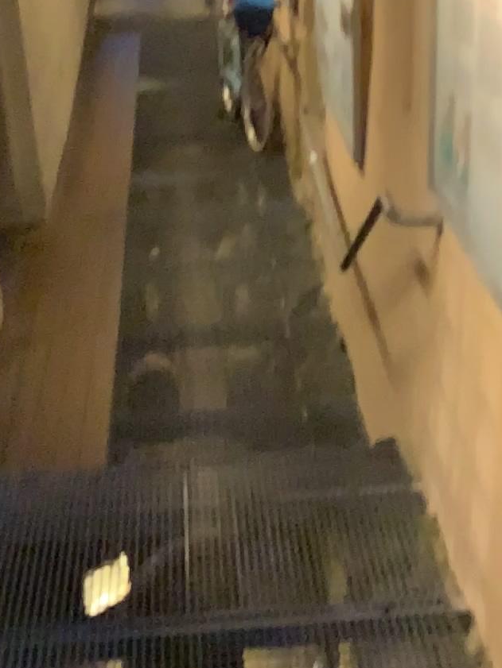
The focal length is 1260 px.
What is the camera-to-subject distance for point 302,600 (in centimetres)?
386

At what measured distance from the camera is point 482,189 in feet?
10.7

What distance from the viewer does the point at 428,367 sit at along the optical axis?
13.9 feet

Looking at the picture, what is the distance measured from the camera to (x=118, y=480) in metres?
4.56

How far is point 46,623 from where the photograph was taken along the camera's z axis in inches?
150

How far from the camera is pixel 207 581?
397 centimetres

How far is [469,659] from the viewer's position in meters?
3.63

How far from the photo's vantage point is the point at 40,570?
4.06m

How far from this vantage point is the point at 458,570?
3935mm

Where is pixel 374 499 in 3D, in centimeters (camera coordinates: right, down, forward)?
(43, 57, 433)

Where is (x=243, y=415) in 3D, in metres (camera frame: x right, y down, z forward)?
(-0.03, 0.32, 4.96)
